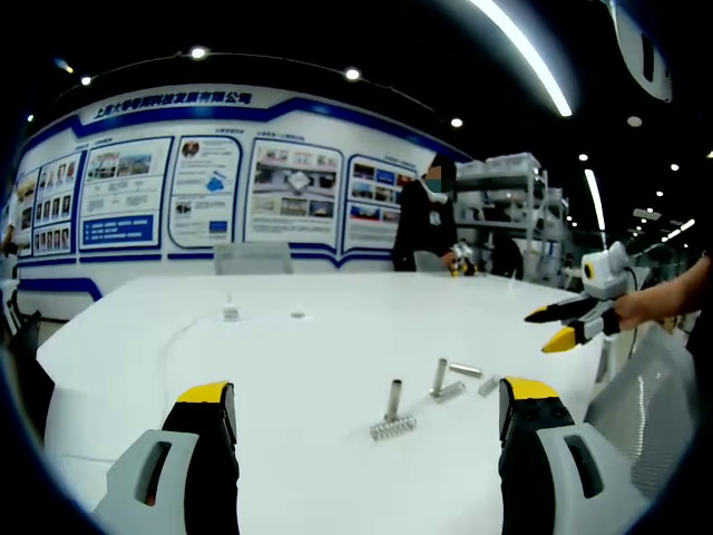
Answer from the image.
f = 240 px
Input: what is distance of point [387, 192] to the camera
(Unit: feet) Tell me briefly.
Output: Somewhere near 8.7 feet.
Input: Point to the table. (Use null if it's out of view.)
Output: [407, 315]
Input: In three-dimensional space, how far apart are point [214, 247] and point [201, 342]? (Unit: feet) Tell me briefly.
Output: ~2.5 feet
